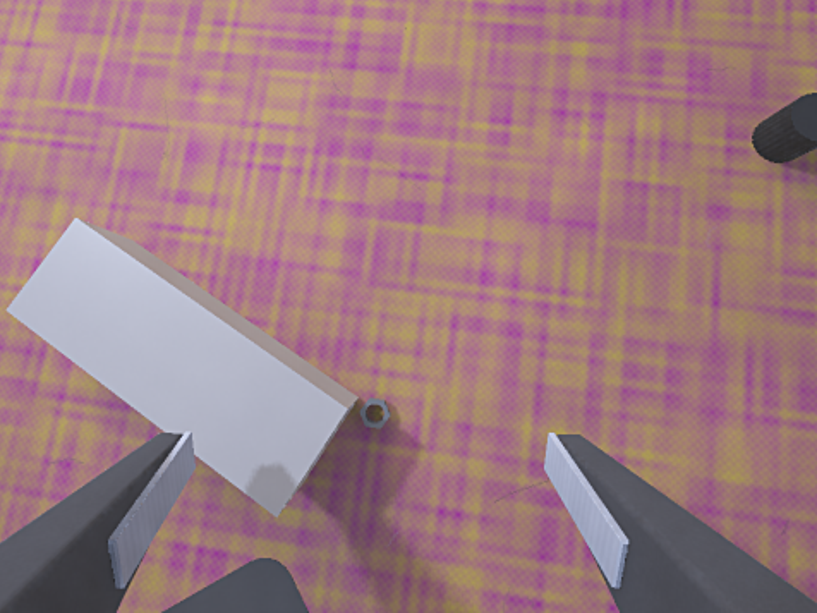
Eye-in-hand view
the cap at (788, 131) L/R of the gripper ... Right.
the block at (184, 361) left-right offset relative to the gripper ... Left 5.8 centimeters.
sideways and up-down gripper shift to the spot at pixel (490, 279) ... Right 4.5 centimeters / up 3.1 centimeters.
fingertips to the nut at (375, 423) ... 4.3 centimeters.
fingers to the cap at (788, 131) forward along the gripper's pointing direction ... 6.0 centimeters.
